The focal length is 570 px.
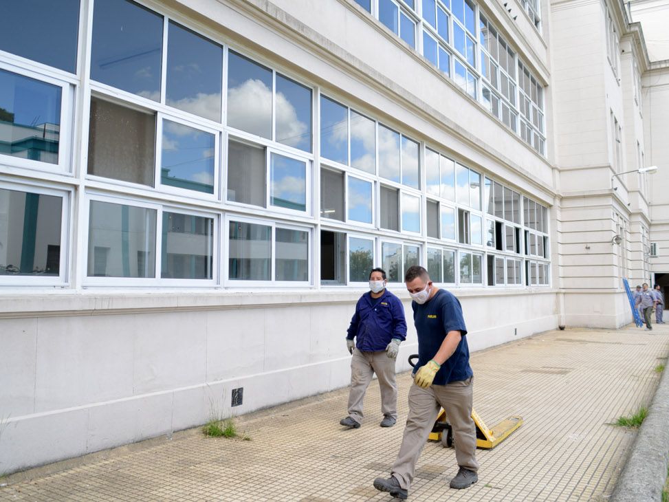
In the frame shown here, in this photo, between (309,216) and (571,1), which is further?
(571,1)

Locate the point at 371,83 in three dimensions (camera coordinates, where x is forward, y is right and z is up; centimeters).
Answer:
(1059, 69, 313)

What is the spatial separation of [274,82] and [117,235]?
3.70 metres

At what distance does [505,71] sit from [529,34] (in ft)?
11.2

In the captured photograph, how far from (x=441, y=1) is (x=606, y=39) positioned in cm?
1427

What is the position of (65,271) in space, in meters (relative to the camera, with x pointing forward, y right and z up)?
(5.53, -2.64, -0.21)

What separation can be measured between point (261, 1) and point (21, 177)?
418cm

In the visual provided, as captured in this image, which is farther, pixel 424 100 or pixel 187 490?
pixel 424 100

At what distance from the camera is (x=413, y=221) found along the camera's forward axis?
40.8ft

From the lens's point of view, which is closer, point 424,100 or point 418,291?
point 418,291

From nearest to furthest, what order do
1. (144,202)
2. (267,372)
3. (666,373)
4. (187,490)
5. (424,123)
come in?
(187,490) < (144,202) < (267,372) < (666,373) < (424,123)

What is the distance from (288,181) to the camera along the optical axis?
867 centimetres

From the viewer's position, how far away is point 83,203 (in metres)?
5.63

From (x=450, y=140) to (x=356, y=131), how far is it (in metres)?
4.20

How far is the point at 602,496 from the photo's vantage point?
467 centimetres

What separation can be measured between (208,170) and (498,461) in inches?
188

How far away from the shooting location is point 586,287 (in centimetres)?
2335

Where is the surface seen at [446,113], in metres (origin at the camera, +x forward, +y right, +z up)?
(13.94, 2.75, 3.38)

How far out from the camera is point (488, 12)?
17.3 m

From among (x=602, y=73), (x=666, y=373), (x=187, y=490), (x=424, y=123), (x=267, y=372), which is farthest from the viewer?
(x=602, y=73)

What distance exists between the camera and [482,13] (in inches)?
679

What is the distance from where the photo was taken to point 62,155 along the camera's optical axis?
5.58 m

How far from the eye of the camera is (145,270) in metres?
6.36
